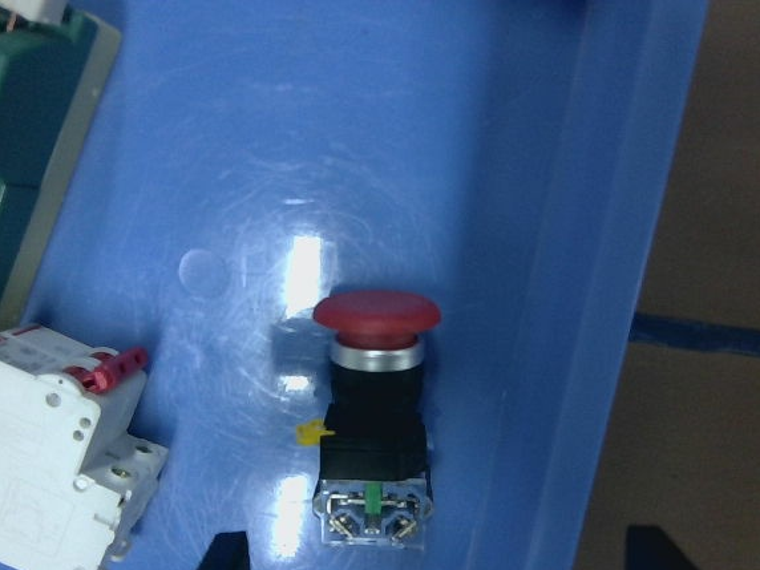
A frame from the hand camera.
Is the white-and-red block seen at [49, 465] on the gripper's right or left side? Tell me briefly.
Hmm, left.
Sideways and up-down adjustment to point the claw at the blue tray seen at [488, 133]? Tell me briefly.
0.019 m right and 0.111 m up.
After going 0.06 m forward, am I still short of the blue tray seen at [488, 133]?
no
Range to the white-and-red block seen at [49, 465]? Tell me briefly.
0.172 m or so.
Up or down in my own frame, to aim at the white-and-red block seen at [49, 465]? Answer in a sentence.
Move the hand up.
gripper axis vs the button seen at [375, 413]: inside 0.02 m?
no
